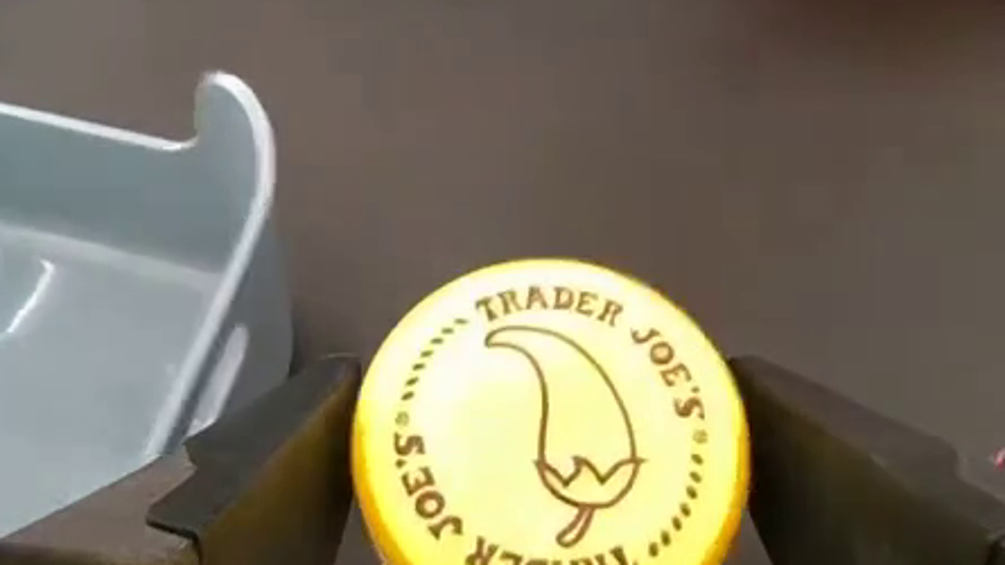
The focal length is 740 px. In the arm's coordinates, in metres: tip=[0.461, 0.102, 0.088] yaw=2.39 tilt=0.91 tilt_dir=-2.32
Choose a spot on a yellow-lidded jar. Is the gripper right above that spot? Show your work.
Yellow-lidded jar: pixel (552, 457)
Going straight down, the gripper lands at: (543, 399)
Offset right in the image: about -0.001 m
Offset up in the image: about -0.016 m
Image right, in the arm's axes = (cos(yaw), sin(yaw)) = (cos(2.39), sin(2.39)) = (-0.731, 0.683)
Image up, in the arm's axes = (-sin(yaw), cos(yaw)) = (-0.683, -0.731)
Move = offset right * image right + offset up * image up = -0.001 * (-0.731, 0.683) + (-0.016) * (-0.683, -0.731) = (0.012, 0.011) m
New position = tip + move = (0.461, 0.102) + (0.012, 0.011) = (0.473, 0.113) m
Length of the move = sqrt(0.012^2 + 0.011^2) = 0.016 m
Lined up (within 0.02 m)? 0.016 < 0.02, so yes
